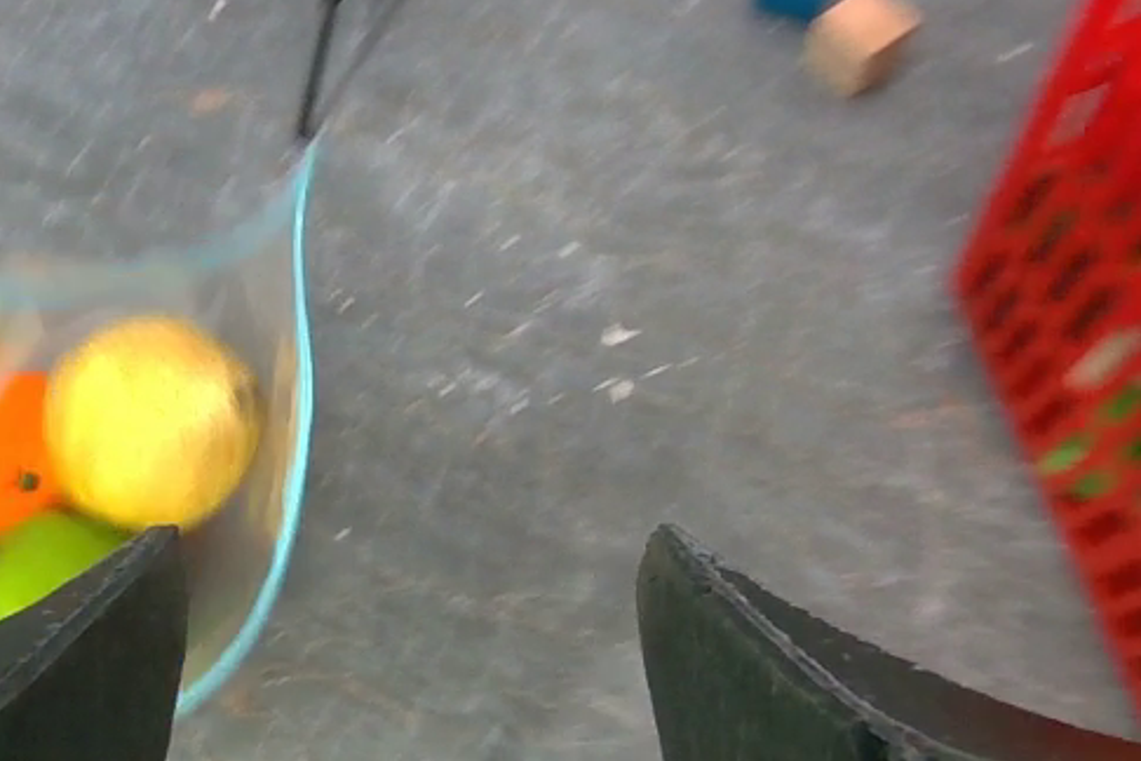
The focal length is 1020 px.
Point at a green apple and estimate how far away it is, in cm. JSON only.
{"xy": [57, 543], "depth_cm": 31.7}
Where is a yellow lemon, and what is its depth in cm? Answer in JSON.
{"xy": [153, 393], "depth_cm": 31.7}
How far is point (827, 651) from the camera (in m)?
0.095
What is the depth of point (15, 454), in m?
0.359
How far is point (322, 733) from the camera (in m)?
0.388
